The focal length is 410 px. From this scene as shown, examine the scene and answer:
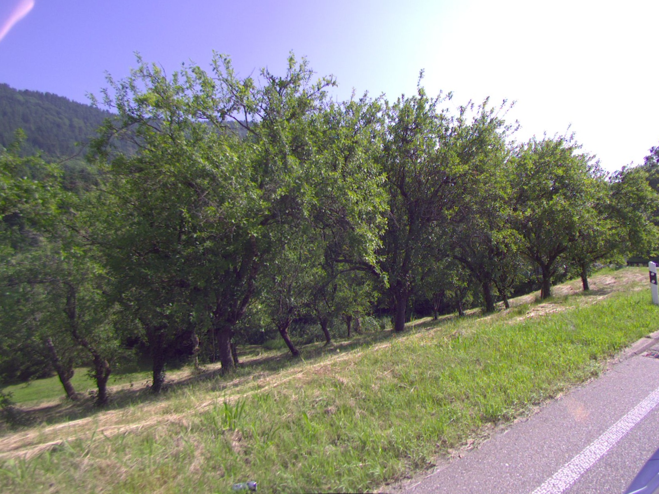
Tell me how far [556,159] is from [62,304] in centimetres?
1599

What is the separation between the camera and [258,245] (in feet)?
23.6

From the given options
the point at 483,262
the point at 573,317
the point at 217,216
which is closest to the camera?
the point at 217,216

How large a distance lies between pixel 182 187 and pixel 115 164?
1413 mm

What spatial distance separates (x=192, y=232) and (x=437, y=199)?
6.16 meters

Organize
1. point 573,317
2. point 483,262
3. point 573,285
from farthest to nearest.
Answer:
point 573,285 > point 483,262 > point 573,317

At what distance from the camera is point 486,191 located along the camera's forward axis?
11683 mm

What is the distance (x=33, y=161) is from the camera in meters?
6.12

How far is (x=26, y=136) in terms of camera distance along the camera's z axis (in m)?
6.27

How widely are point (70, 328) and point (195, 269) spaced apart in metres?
8.96

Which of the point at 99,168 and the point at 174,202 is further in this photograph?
the point at 99,168

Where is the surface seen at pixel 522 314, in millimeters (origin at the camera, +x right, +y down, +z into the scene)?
(4129, 1387, 8597)

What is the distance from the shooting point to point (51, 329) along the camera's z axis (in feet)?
46.6

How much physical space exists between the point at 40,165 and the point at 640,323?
9527mm

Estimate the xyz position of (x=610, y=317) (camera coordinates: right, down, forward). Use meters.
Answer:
(4.94, 1.19, 7.00)

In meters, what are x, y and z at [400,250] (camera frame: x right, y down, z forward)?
(2.01, 0.09, 11.48)

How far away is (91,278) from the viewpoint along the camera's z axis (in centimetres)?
567

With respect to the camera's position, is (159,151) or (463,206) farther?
(463,206)

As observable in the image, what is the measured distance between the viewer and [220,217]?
543 centimetres

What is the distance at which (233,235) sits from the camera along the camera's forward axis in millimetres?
6594

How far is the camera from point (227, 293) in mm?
8120

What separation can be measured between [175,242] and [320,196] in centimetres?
309

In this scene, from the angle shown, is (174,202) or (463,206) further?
(463,206)
